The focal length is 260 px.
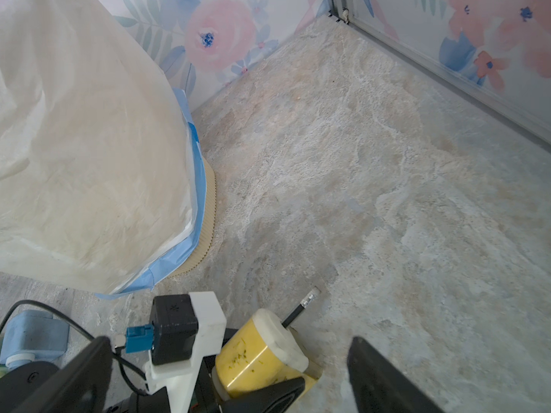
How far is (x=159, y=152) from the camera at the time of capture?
0.252 metres

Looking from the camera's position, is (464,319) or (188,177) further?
(188,177)

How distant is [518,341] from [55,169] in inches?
14.77

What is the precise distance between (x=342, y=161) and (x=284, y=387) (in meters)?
0.257

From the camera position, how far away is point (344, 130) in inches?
15.13

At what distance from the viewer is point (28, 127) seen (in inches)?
5.81

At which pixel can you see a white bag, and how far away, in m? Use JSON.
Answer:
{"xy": [42, 153], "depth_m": 0.157}

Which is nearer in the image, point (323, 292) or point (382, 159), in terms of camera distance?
point (323, 292)

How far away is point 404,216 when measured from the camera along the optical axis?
0.304m

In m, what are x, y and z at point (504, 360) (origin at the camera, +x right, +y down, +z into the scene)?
(0.173, 0.111, 0.232)

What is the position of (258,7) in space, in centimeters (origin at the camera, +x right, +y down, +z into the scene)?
(-3.6, -36.2, 49.9)

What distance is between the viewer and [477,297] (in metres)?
0.254

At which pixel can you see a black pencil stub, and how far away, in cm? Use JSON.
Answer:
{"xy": [299, 308], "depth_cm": 27.6}

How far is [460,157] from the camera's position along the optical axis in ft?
1.026

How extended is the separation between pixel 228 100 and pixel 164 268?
35.7 centimetres

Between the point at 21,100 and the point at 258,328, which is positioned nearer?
the point at 21,100

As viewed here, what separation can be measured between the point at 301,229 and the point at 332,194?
0.189 ft

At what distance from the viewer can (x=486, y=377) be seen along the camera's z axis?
23.0 cm

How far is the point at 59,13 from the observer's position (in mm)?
172
